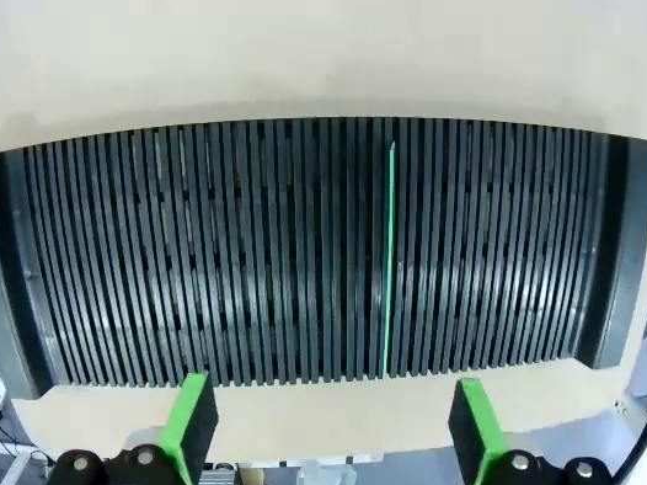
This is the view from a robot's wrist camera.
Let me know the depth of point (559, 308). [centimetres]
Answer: 29.6
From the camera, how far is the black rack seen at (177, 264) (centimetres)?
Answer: 26.5
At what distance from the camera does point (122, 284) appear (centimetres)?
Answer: 26.7
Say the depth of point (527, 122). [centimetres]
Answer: 28.0
